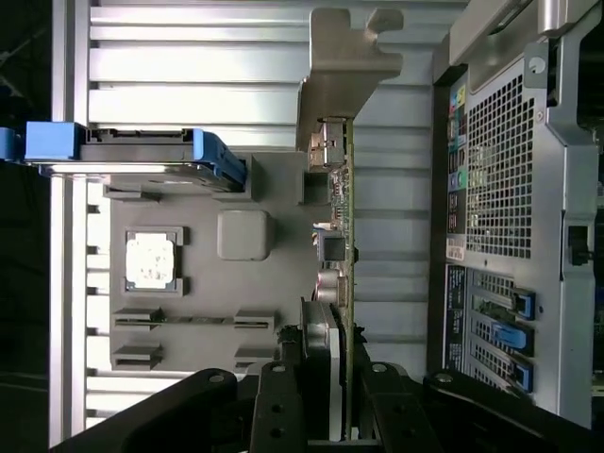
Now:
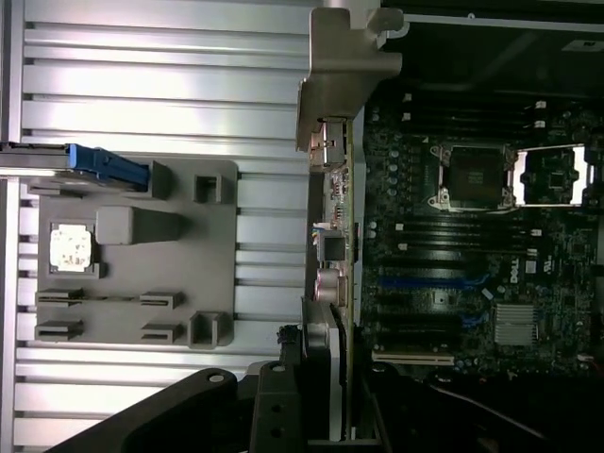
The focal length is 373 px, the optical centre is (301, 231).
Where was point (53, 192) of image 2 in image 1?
[133, 194]
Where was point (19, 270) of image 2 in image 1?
[87, 287]
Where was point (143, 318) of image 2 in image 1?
[234, 342]
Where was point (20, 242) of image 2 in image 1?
[88, 254]
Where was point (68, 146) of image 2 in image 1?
[188, 133]
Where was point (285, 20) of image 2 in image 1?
out of view
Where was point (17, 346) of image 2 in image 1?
[87, 375]
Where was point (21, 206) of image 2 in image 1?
[88, 212]
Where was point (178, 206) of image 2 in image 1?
[273, 209]
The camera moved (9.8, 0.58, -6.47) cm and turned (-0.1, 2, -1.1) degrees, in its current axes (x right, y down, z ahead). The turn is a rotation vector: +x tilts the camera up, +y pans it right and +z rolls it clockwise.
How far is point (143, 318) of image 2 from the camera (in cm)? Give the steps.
Match in image 1: (234, 342)
Lens distortion: small
Without the rotation = (234, 342) rotated by (0.1, -2, 1.1) degrees = (218, 341)
Disparity in x = 218 - 143 = 75 px
Pixels from centre = 218 - 301 = -83 px
Depth = (focal length * move right - pixels from centre * move ahead) / disparity = (373 * 9.8 - (-83) * (-6.47)) / 75 = (3655.4 - 537.01) / 75 = 3118.39 / 75 = 41.6 cm
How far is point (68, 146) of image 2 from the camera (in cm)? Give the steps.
Match in image 1: (188, 133)
Lens distortion: small
Without the rotation = (188, 133) rotated by (0.1, -2, 1.1) degrees = (176, 129)
Disparity in x = 176 - 68 = 108 px
Pixels from centre = 176 - 301 = -125 px
Depth = (focal length * move right - pixels from centre * move ahead) / disparity = (373 * 9.8 - (-125) * (-6.47)) / 108 = (3655.4 - 808.75) / 108 = 2846.65 / 108 = 26.4 cm
